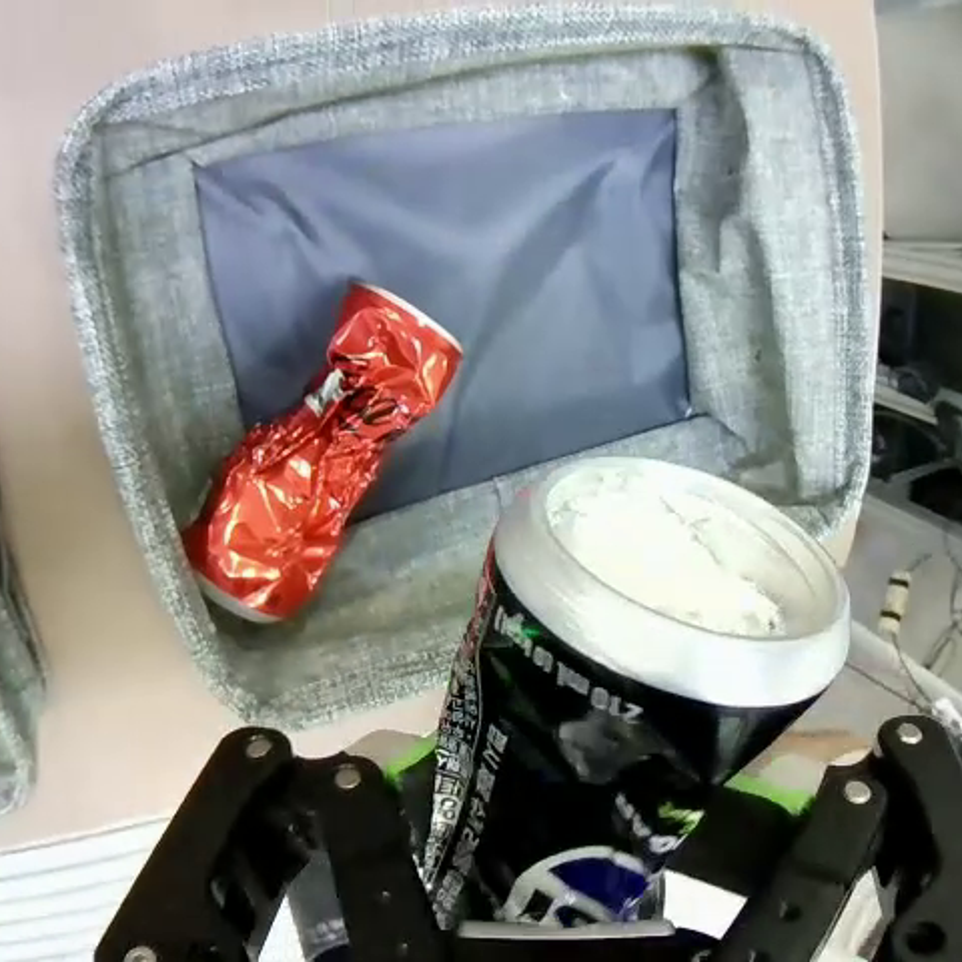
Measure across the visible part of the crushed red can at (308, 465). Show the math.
Physical size ≈ 12.5 cm
Edges: (218, 602), (414, 306)
Apparent size = √((414 − 218)² + (602 − 306)²) = 355 px
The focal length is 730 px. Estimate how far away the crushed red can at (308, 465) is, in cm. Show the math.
Depth = focal length × physical size ÷ apparent size = 730 × 12.5 ÷ 355 = 25.7 cm
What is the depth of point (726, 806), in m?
0.099
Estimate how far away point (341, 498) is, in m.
0.254
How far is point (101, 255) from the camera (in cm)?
18.3
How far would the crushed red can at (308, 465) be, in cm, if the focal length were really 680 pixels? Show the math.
Depth = focal length × physical size ÷ apparent size = 680 × 12.5 ÷ 355 = 23.9 cm
